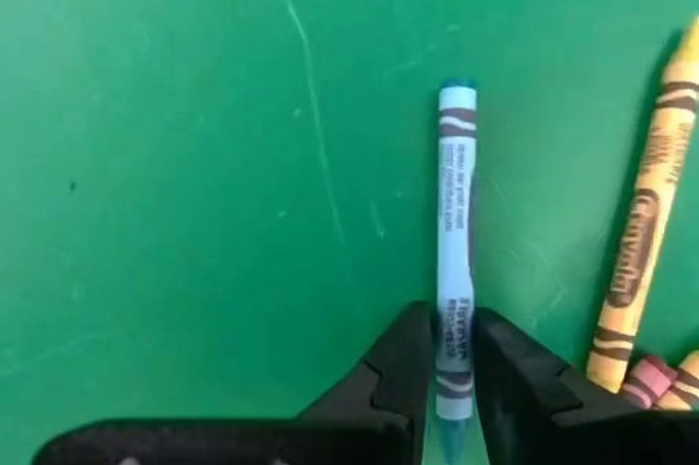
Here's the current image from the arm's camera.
1. If I poke the yellow crayon at (648,208) on its right side, will it slide toward the centre of the photo?
Yes.
2. Starting at the middle of the photo, does the path to the yellow crayon at (648,208) head towards or away from the right border?
Towards.
